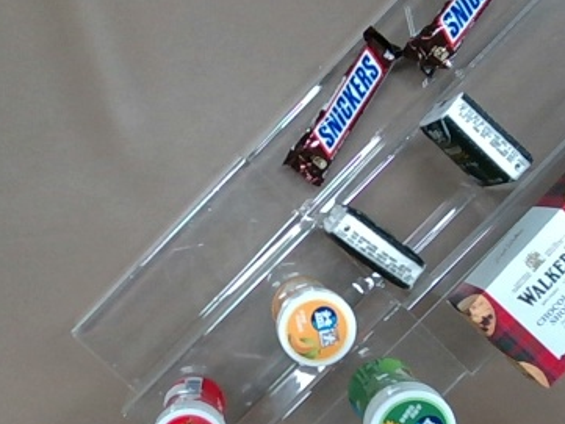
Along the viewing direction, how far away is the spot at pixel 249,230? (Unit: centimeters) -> ~56.3cm.
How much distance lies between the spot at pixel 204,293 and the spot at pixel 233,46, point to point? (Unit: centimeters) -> ~22.1cm.
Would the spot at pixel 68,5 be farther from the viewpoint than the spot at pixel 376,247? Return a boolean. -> True
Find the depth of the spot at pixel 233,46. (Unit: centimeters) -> ~56.1cm.
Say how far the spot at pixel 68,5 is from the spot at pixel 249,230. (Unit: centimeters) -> ~25.0cm.
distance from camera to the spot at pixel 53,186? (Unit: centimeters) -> ~54.9cm.
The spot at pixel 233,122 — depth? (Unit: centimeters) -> ~56.2cm.
